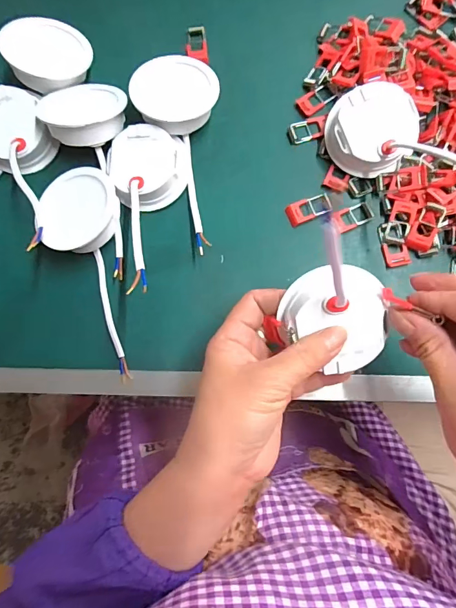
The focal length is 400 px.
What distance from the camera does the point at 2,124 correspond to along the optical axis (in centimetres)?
33.2

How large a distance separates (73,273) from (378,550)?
317mm

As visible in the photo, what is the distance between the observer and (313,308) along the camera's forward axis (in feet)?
0.783

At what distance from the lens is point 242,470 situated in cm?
22.3

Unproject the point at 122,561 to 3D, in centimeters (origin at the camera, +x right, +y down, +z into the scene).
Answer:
(-5.7, 14.0, 21.4)

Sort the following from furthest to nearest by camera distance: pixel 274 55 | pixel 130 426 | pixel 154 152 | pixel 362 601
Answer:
pixel 130 426 > pixel 274 55 > pixel 154 152 > pixel 362 601

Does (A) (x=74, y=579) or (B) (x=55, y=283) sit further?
(B) (x=55, y=283)

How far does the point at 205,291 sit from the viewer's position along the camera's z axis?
33.1 cm

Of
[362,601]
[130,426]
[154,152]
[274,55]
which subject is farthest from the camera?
[130,426]

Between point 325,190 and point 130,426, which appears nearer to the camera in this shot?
point 325,190

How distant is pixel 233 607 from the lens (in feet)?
0.657

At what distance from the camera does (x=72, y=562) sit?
0.225 metres

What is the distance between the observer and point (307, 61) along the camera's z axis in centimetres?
35.5

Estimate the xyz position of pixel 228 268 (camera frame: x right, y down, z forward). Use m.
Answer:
(0.000, -0.029, 0.332)

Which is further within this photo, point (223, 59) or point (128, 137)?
point (223, 59)

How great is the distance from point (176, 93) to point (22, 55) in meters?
0.133

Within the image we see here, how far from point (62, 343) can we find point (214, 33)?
315mm

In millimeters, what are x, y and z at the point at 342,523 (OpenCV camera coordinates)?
(84, 160, 288)

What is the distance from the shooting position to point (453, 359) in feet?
0.686

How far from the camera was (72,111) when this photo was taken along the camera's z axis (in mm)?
317

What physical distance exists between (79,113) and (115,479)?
325mm

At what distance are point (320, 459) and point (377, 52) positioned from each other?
0.352 metres

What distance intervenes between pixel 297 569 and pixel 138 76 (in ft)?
1.227
